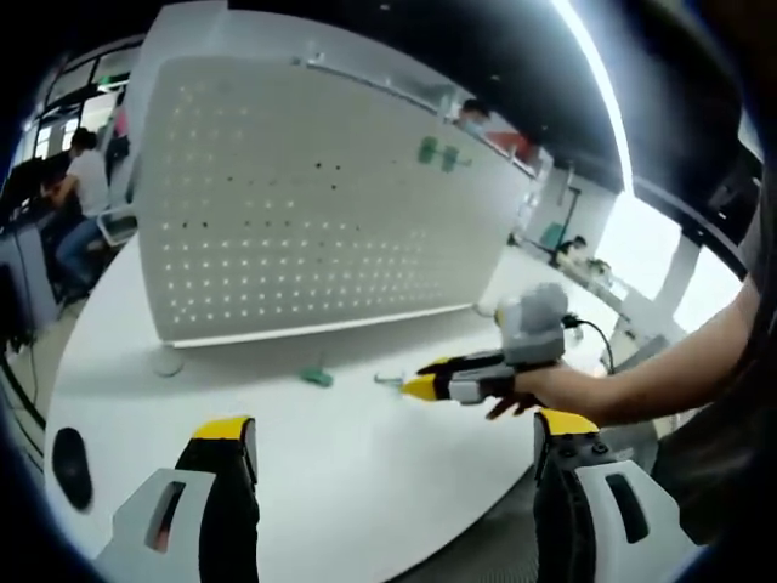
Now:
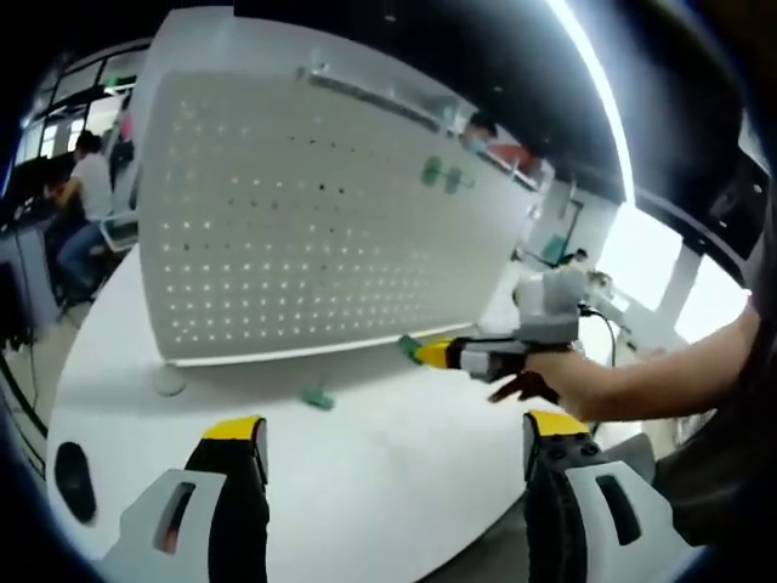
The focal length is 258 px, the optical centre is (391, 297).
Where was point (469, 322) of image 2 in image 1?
[468, 303]
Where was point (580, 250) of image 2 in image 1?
[579, 238]
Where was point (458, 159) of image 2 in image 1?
[454, 139]
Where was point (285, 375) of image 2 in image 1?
[284, 354]
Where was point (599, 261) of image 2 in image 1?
[597, 249]
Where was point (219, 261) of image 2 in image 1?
[217, 239]
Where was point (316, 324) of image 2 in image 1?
[314, 302]
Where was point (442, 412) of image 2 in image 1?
hidden
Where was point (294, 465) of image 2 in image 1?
[292, 443]
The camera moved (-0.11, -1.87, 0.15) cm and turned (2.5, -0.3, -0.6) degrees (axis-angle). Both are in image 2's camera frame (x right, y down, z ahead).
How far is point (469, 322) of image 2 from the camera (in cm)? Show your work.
Match in image 1: (468, 303)
Lens distortion: small
With the camera's turn undone = (468, 303) rotated by (-2.5, 0.3, 0.6) degrees = (470, 315)
Shift in y = 315 - 322 = -7 px, too small to triangulate
Depth by eye ≈ 65.2 cm
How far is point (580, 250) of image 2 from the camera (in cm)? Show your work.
Match in image 1: (579, 238)
Lens distortion: too large to triangulate
Depth by eye ≈ 387.7 cm
